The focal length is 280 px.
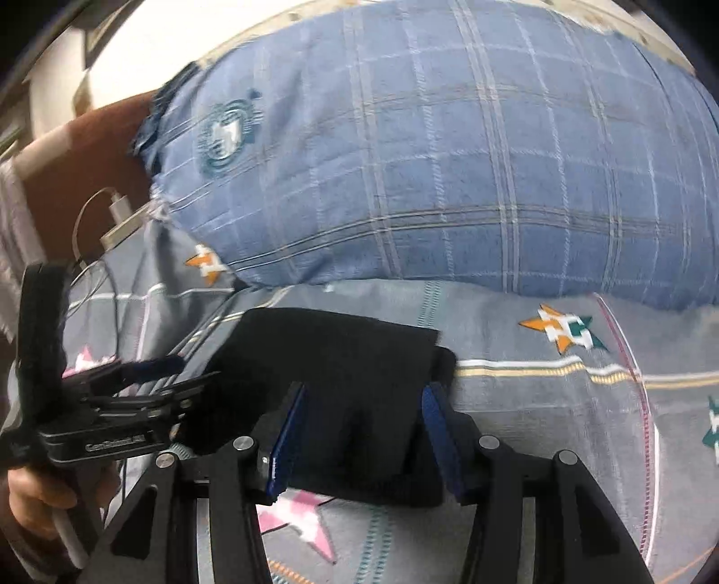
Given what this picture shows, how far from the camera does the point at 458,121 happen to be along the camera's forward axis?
0.248 m

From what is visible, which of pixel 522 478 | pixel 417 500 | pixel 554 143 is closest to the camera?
pixel 522 478

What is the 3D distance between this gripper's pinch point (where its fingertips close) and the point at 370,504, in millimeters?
88

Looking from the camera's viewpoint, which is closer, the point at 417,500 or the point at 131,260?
the point at 417,500

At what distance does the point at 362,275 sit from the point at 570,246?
0.930 feet

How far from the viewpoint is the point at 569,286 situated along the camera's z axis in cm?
29.1

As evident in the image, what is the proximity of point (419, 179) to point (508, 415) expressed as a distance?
26.6 cm

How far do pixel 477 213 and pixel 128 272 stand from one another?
53.4 centimetres

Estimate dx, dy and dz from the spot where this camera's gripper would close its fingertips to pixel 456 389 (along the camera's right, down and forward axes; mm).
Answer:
(77, 22, 83)

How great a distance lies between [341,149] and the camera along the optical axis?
30.4cm

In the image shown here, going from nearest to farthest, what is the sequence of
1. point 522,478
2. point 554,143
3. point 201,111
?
point 522,478, point 554,143, point 201,111

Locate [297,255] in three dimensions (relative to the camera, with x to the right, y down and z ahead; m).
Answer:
(-0.092, -0.091, 0.389)

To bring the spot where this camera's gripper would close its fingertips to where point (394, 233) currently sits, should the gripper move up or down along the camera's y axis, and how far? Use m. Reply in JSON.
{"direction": "up", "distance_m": 0.141}

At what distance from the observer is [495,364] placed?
0.223 m

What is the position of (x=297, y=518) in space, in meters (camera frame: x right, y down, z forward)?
(-0.045, 0.140, 0.154)

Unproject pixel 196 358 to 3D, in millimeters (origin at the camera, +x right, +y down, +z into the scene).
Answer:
(-222, 54, 323)

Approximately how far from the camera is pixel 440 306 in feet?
1.001

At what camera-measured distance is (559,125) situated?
0.667 feet

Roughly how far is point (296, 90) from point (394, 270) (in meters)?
0.300

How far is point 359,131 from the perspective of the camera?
0.289 metres

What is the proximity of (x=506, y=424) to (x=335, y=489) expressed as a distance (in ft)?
0.428

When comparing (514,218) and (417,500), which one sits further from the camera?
(514,218)

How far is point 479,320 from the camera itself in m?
0.274

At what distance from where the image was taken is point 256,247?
0.403m

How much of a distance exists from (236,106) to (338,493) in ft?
1.685

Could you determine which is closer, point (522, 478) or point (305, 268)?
point (522, 478)

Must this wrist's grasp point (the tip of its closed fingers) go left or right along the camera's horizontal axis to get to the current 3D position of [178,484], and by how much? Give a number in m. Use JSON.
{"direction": "left", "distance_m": 0.052}
